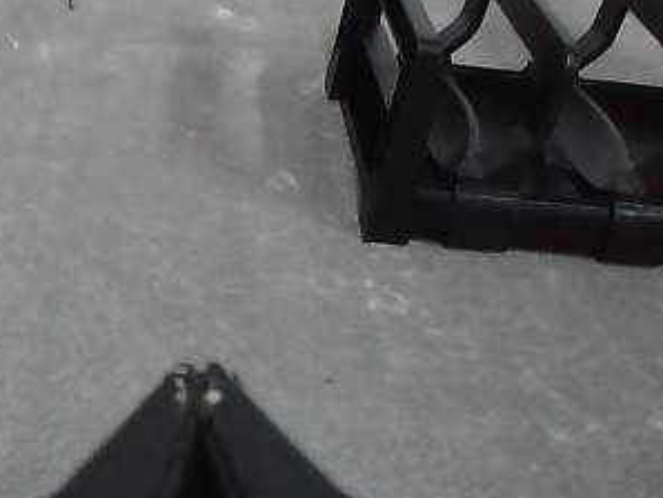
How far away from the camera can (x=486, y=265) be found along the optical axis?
1.203 feet

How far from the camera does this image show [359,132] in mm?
402

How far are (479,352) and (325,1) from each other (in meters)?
0.26

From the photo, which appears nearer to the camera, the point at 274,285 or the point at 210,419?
the point at 210,419

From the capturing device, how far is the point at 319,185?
0.38 m

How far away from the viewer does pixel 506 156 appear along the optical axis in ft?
1.30

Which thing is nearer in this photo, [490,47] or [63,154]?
[63,154]

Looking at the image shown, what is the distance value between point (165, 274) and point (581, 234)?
154mm

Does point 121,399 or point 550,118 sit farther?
point 550,118

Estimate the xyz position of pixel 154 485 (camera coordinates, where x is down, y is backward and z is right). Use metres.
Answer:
(0.023, -0.096, -0.017)

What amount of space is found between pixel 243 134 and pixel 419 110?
0.09 meters

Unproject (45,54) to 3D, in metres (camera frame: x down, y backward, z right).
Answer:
(-0.084, -0.420, -0.122)

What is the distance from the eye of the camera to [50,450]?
0.846 feet

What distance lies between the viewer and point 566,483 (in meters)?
0.29

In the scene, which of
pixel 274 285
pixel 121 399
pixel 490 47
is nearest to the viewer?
pixel 121 399

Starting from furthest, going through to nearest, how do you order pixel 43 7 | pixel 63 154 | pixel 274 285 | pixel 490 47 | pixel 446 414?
pixel 490 47, pixel 43 7, pixel 63 154, pixel 274 285, pixel 446 414

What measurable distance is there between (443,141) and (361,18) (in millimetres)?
69

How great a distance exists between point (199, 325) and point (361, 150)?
0.12 metres

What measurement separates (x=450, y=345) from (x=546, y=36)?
121 mm

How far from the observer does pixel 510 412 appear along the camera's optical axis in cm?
30.9

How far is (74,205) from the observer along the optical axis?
13.40 inches

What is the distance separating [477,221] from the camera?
1.203 feet

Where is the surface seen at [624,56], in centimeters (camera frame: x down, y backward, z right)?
(-10.1, -55.0, 15.1)
